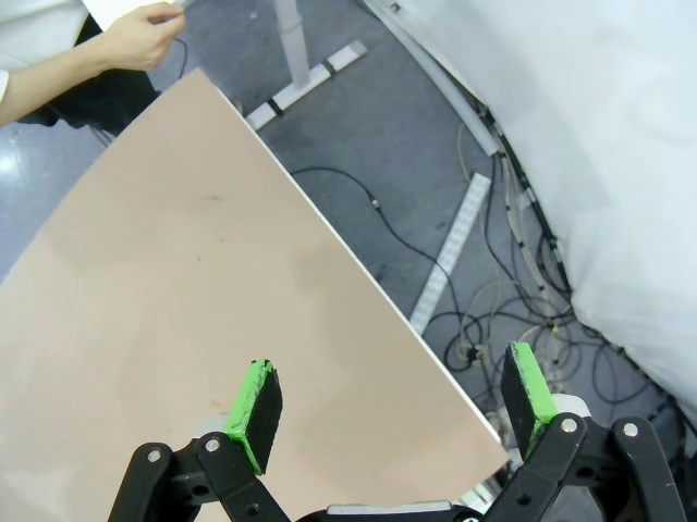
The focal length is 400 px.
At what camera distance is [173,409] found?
14.33 inches

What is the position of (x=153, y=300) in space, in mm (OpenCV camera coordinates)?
(-204, 32, 364)

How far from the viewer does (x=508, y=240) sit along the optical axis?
1619 mm

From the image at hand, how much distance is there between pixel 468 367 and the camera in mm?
1618

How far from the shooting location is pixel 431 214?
4.873 ft

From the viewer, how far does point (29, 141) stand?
118.3 centimetres

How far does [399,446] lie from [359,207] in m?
1.167

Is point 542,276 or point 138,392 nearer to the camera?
point 138,392

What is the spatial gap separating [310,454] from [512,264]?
1.470 m

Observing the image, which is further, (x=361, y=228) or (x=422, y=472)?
(x=361, y=228)

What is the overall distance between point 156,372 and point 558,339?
179.9cm

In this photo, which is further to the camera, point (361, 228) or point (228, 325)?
point (361, 228)

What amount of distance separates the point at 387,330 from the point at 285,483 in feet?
0.640

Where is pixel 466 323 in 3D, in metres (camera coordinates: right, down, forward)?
(0.472, 0.230, 1.608)

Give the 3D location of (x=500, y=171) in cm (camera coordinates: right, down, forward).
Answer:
(63.3, -42.5, 160.3)

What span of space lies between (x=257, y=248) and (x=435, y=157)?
1.258 metres

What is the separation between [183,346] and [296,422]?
0.445ft

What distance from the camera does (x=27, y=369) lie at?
0.358 meters

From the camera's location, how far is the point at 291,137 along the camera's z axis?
4.694ft

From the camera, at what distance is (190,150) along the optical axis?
367 mm

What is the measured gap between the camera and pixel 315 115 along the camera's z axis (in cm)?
143.4
